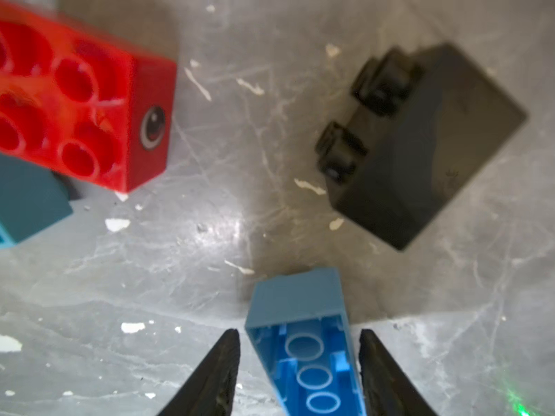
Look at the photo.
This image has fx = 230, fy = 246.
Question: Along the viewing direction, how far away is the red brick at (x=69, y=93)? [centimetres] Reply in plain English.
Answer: Somewhere near 5.6 cm.

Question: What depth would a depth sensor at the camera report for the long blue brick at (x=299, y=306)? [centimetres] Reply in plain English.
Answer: Close to 7.3 cm.

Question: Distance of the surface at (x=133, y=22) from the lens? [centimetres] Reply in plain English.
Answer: About 6.7 cm from the camera.

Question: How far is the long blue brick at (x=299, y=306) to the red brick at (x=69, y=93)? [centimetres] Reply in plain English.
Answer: Roughly 7.7 cm in a straight line.

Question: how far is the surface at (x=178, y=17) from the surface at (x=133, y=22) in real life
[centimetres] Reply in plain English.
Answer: 1.3 cm or so.

